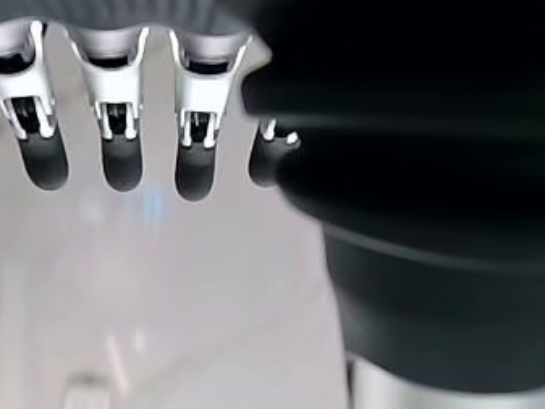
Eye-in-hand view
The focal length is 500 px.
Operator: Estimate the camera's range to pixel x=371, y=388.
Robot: 6.9 cm
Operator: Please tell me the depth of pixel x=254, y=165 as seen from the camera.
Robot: 18.1 cm
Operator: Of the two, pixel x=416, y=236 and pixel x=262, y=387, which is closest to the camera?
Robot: pixel x=416, y=236
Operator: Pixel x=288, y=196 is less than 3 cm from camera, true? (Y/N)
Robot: N
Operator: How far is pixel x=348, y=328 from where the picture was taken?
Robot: 6.9 cm
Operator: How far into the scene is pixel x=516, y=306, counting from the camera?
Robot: 5.8 cm
